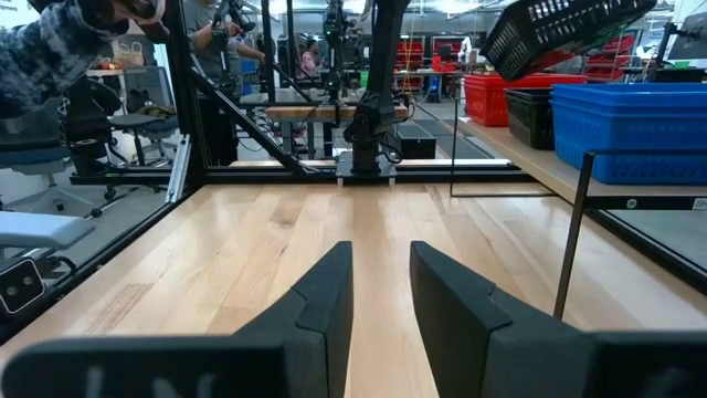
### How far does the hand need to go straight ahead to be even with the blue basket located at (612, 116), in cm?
18.6

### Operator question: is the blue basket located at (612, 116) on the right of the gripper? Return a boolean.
True

